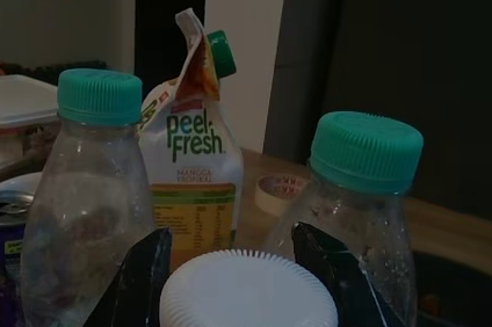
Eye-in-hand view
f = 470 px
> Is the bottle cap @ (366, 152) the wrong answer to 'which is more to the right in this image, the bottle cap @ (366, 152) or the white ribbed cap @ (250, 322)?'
No
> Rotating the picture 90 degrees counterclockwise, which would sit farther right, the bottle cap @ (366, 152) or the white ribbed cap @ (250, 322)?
The white ribbed cap
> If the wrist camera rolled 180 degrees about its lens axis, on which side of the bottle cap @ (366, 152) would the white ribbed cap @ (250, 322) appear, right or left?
Right
